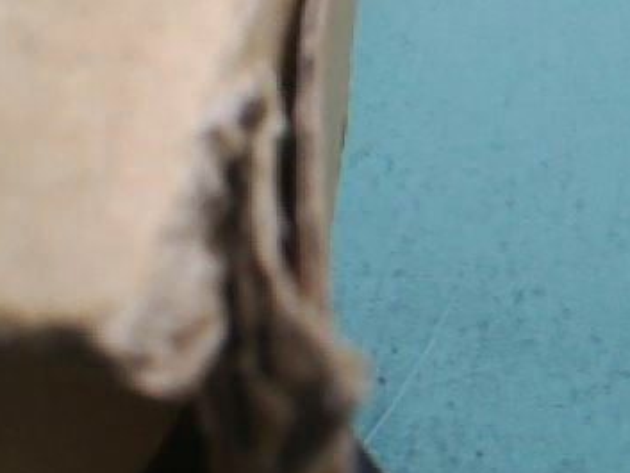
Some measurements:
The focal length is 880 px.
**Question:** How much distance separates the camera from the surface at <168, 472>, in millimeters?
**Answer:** 92

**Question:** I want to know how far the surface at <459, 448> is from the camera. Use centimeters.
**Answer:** 24.2

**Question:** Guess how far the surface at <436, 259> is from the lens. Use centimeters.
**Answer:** 26.7

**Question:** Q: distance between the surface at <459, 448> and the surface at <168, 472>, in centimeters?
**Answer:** 16.2

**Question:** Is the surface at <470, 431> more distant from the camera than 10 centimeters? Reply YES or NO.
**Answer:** YES.

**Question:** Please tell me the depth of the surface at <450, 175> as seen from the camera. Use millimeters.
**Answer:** 281

